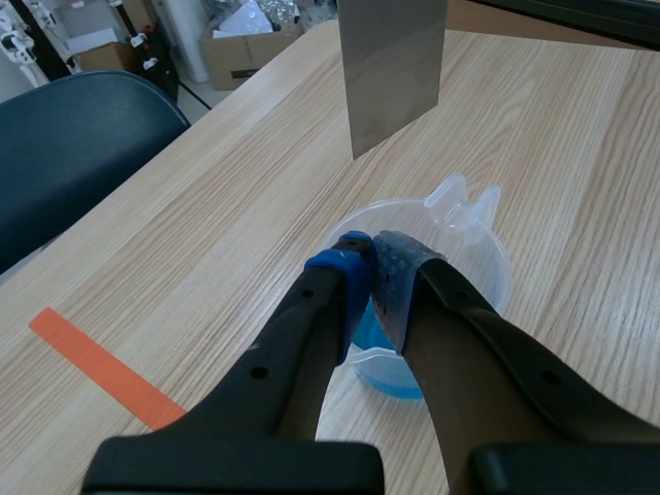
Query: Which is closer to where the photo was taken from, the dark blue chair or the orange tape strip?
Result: Pretty sure it's the orange tape strip.
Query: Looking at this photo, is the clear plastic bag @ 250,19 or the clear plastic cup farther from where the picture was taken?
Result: Probably the clear plastic bag.
